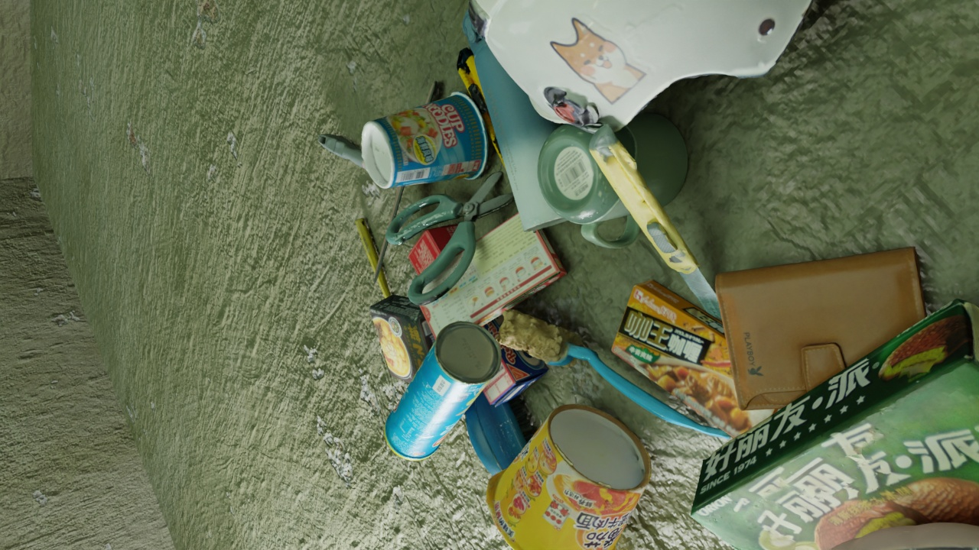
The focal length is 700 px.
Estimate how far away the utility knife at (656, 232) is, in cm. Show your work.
Edges: (596, 130), (715, 318)
Physical size parallel to the image plane ≈ 17.1 cm
Apparent size = √((715 - 596)² + (318 - 130)²) = 222 px
Depth = focal length · physical size / apparent size = 700 · 17.1 / 222 = 53.9 cm
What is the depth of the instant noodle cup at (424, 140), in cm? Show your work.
Edges: (360, 140), (488, 141)
Physical size parallel to the image plane ≈ 13.6 cm
Apparent size = √((488 - 360)² + (141 - 140)²) = 128 px
Depth = focal length · physical size / apparent size = 700 · 13.6 / 128 = 74.4 cm
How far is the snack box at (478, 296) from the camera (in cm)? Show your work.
Edges: (502, 223), (500, 404)
Physical size parallel to the image plane ≈ 20.5 cm
Apparent size = √((502 - 500)² + (404 - 223)²) = 181 px
Depth = focal length · physical size / apparent size = 700 · 20.5 / 181 = 79.3 cm
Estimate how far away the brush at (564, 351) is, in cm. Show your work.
Edges: (498, 327), (728, 434)
Physical size parallel to the image plane ≈ 24.1 cm
Apparent size = √((728 - 498)² + (434 - 327)²) = 254 px
Depth = focal length · physical size / apparent size = 700 · 24.1 / 254 = 66.4 cm
